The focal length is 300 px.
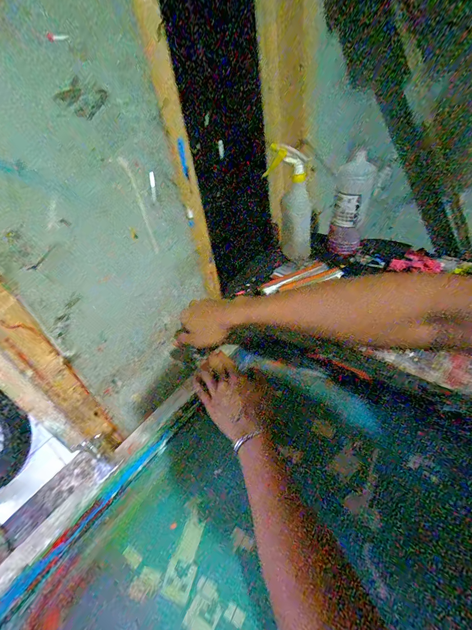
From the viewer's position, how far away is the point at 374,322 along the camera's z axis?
0.602 metres

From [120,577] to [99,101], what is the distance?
56.4 centimetres

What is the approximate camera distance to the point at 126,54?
37.9cm

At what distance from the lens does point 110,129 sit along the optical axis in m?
0.393

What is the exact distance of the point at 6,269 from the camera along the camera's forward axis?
353 mm

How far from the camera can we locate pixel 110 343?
1.632 ft

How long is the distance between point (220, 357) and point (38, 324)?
0.268 metres

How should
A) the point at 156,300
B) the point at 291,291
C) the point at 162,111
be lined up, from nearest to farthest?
the point at 162,111 < the point at 156,300 < the point at 291,291

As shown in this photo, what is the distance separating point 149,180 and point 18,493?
1273mm

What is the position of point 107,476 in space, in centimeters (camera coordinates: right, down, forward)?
(-16.6, 20.8, 38.2)

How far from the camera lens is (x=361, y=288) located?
23.31 inches

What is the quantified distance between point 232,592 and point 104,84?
0.603 meters

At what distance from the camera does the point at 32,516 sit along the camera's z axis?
548mm

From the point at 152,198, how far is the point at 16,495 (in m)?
1.255

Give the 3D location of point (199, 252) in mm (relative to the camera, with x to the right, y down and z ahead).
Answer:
(-72, -125, 592)

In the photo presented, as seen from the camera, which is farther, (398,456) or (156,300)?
(156,300)

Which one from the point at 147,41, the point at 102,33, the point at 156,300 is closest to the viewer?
the point at 102,33

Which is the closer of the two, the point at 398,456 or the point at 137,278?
the point at 398,456

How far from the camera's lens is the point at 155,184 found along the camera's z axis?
0.469 metres

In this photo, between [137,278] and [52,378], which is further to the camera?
[137,278]

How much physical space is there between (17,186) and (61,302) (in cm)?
15.1

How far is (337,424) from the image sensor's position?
0.436m

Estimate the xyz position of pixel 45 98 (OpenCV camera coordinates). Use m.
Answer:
(-0.211, -0.240, 0.329)
